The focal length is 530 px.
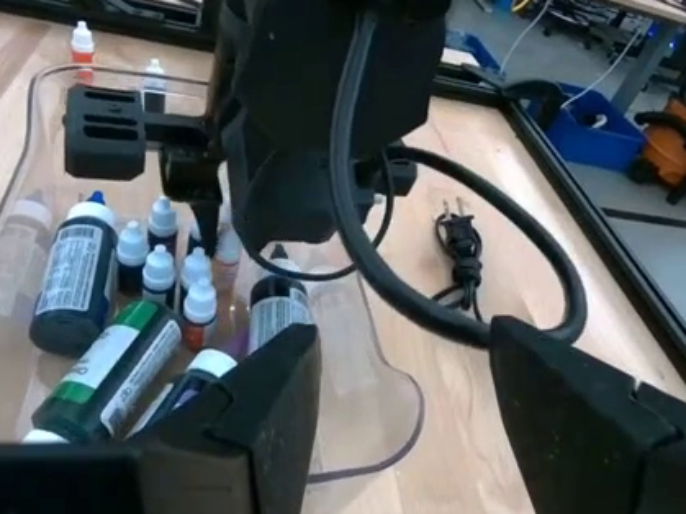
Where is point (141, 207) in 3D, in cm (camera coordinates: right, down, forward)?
(-14.2, -3.5, 37.7)

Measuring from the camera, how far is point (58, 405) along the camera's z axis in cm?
23.0

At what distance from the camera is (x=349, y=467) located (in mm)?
277

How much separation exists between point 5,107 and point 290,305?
30.5 centimetres

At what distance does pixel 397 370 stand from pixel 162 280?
0.150m

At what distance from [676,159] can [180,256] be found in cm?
281.4

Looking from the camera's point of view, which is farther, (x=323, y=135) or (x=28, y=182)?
(x=28, y=182)

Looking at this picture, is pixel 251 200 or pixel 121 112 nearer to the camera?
pixel 251 200

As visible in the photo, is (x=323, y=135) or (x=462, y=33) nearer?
(x=323, y=135)

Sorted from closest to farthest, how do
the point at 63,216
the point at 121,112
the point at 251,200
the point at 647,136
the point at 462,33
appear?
1. the point at 251,200
2. the point at 121,112
3. the point at 63,216
4. the point at 647,136
5. the point at 462,33

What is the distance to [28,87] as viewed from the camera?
0.449 meters

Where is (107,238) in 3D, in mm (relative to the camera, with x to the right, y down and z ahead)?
(-136, -11, 308)

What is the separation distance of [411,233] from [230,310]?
0.577ft

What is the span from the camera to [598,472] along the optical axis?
0.068 m

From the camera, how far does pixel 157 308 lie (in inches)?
11.10

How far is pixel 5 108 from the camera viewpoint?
0.419 meters

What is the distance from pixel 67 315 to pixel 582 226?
0.454 meters

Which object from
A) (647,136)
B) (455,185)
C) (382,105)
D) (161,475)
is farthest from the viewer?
(647,136)

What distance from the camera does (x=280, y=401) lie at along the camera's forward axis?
0.071 meters

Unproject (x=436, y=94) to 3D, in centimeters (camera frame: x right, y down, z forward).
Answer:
(11.7, -20.4, 65.7)

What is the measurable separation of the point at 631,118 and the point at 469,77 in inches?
102.96

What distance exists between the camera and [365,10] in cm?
14.6

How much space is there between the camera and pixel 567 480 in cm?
7.6
